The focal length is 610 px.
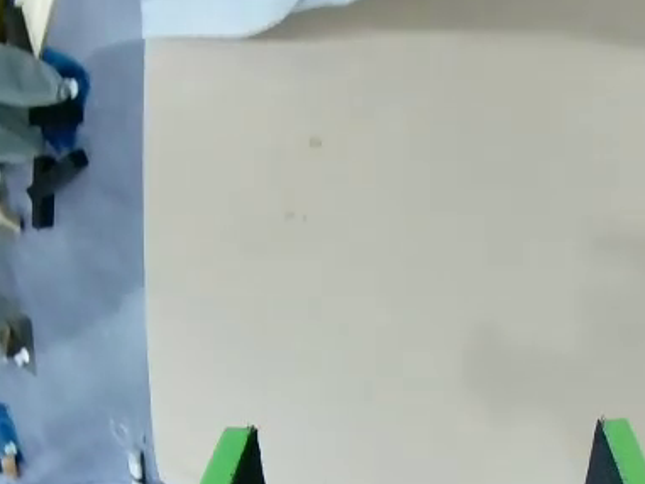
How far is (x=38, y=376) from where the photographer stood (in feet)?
8.19

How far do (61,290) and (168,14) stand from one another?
2.00 metres

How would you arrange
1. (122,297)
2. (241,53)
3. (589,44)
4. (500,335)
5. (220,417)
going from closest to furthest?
(589,44), (500,335), (241,53), (220,417), (122,297)

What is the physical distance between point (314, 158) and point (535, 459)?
258 mm

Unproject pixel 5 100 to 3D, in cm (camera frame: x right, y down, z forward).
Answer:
(-106.5, -47.9, 184.0)

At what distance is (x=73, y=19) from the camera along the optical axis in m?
1.91

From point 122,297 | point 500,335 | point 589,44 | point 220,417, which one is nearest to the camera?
point 589,44

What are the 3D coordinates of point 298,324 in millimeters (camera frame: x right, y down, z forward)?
(-18, 63, 466)

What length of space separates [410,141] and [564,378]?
7.07 inches

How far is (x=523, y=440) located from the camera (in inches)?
14.90

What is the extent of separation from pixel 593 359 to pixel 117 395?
2094 mm

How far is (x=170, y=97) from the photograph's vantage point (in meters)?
0.50

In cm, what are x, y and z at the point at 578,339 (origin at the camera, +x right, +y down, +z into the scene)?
(15.6, 5.9, 34.8)

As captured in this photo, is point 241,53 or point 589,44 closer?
point 589,44

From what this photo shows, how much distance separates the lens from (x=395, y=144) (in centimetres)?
39.3

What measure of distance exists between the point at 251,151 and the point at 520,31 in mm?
220

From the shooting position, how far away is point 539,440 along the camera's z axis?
1.224 feet

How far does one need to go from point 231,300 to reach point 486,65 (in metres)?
0.28

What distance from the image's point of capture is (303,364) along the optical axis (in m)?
0.47

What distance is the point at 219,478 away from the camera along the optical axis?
0.388 ft

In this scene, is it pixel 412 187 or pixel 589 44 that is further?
pixel 412 187

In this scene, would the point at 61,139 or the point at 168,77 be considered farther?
the point at 61,139

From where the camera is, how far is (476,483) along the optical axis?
404mm
